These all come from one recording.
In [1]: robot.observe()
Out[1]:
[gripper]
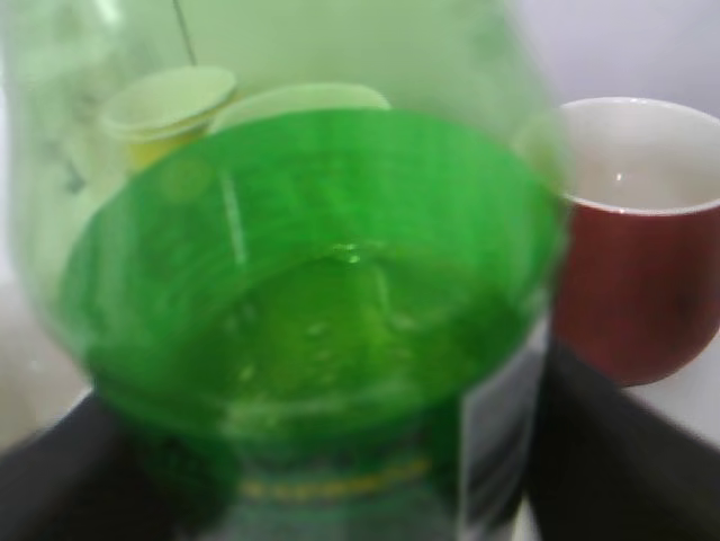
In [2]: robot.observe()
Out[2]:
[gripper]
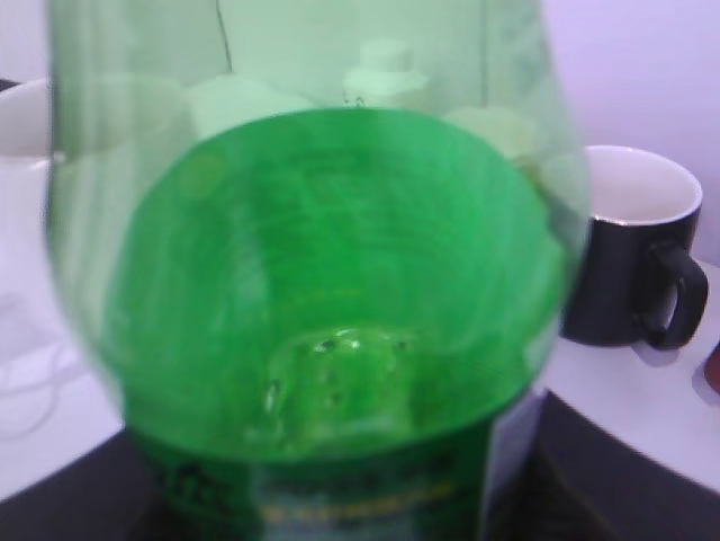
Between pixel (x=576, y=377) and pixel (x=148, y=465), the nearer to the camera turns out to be pixel (x=148, y=465).
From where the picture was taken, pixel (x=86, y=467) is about seven centimetres away.
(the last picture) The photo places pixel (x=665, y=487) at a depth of six centimetres.
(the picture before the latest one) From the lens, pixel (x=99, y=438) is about seven centimetres away.
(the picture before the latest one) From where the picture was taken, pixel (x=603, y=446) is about seven centimetres away.
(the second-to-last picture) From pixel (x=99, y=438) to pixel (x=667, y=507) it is seven centimetres.
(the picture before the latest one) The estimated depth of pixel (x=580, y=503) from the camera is seven centimetres.
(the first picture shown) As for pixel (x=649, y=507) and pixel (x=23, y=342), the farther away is pixel (x=23, y=342).
